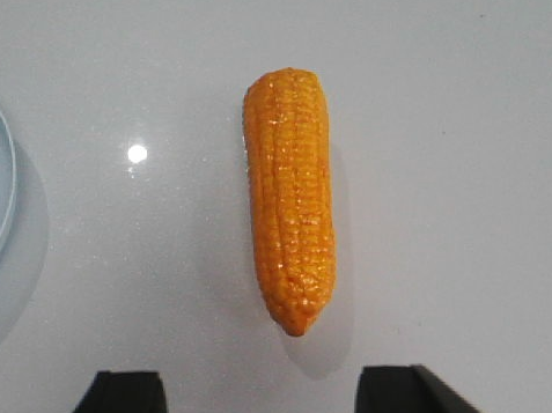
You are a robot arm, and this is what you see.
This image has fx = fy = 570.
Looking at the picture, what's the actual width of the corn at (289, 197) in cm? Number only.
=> 3.8
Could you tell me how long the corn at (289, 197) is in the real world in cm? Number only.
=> 13.2
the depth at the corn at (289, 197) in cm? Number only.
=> 26.3
